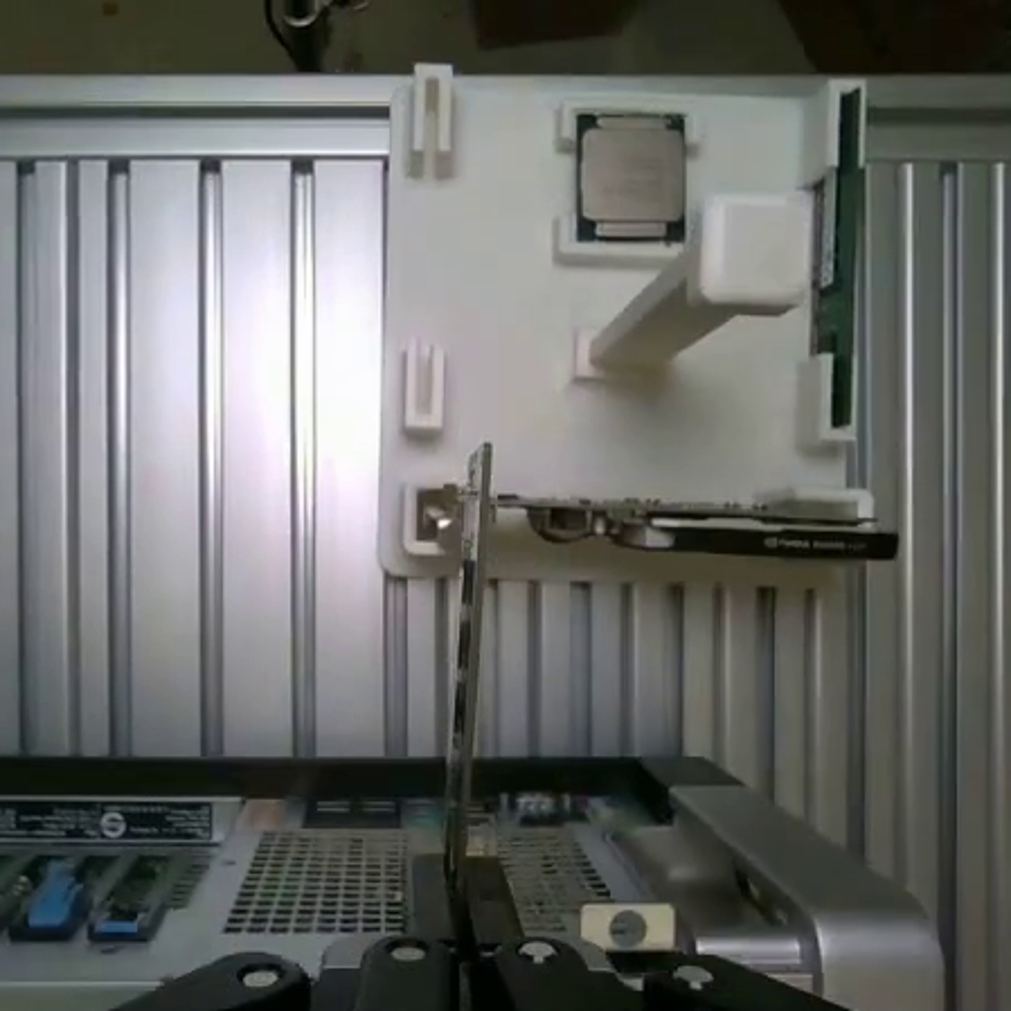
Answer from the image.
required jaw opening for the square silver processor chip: 4.2 cm
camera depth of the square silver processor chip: 35.8 cm
